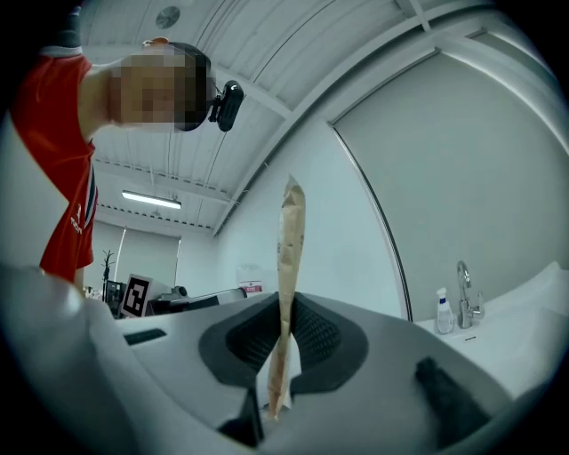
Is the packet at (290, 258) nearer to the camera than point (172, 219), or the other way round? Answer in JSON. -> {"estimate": "packet at (290, 258)"}
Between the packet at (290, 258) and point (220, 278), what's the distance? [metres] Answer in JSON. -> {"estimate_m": 3.36}
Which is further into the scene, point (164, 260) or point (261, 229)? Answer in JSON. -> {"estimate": "point (164, 260)"}
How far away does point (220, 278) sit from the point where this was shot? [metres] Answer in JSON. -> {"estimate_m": 2.83}
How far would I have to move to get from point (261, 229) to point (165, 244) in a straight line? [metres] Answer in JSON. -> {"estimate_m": 3.30}
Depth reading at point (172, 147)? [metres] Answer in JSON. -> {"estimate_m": 1.40}
